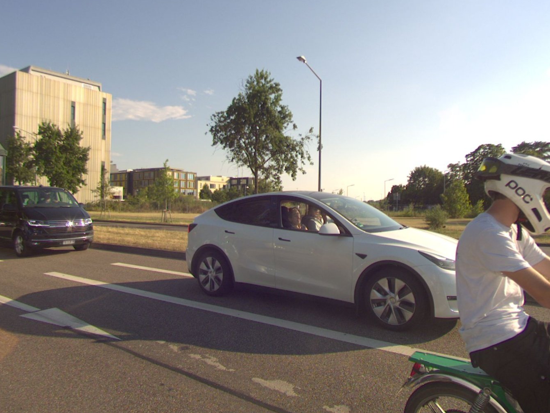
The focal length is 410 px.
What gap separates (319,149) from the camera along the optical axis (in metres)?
26.0

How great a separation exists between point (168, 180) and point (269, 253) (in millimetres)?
30485

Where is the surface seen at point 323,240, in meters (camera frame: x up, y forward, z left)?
(-0.42, 5.22, -0.61)

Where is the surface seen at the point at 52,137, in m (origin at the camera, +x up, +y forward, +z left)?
(7.49, 45.17, 24.86)

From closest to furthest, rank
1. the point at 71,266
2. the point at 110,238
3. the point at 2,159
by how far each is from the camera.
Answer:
the point at 71,266
the point at 110,238
the point at 2,159

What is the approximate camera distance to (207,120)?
91.2ft

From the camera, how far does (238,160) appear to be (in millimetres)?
29303

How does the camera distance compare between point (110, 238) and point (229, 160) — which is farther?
point (229, 160)

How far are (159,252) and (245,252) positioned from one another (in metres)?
5.79

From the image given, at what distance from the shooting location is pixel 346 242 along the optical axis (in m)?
5.03

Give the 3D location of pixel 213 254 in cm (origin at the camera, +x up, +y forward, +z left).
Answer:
(-71, 619, 92)

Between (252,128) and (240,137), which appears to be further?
(240,137)

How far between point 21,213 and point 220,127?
19.8m

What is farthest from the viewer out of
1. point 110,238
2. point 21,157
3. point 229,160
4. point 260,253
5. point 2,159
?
point 21,157

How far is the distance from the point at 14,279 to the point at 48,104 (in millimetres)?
77526

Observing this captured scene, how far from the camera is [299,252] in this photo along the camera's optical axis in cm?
535

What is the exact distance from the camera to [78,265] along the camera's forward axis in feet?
31.6

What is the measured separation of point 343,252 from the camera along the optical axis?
497 cm

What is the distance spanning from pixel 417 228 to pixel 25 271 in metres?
8.00

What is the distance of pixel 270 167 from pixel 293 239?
25.0 meters

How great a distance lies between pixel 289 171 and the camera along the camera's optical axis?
26.6 metres

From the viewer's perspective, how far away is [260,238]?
5.79 metres

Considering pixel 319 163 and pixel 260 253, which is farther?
pixel 319 163
